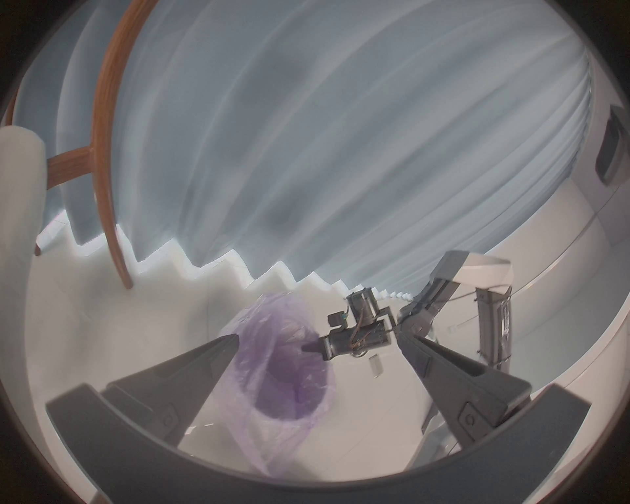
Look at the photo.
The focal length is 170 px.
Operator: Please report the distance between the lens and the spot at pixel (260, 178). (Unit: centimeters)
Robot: About 33.5 cm
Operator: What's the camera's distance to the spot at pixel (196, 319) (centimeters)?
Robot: About 40.1 cm
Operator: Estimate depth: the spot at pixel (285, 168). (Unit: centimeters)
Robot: About 34.4 cm
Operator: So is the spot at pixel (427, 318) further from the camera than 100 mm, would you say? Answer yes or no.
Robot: Yes
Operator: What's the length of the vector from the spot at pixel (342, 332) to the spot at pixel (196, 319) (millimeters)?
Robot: About 400 mm
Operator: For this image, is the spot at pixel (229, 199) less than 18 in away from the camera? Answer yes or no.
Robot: Yes
